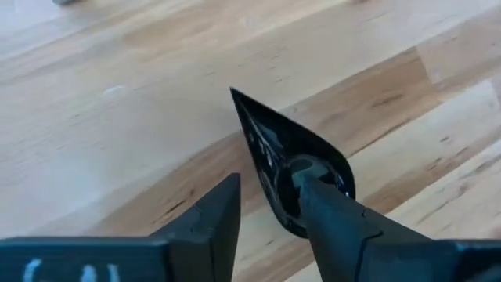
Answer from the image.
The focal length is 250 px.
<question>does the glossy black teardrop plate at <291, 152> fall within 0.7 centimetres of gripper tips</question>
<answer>No.</answer>
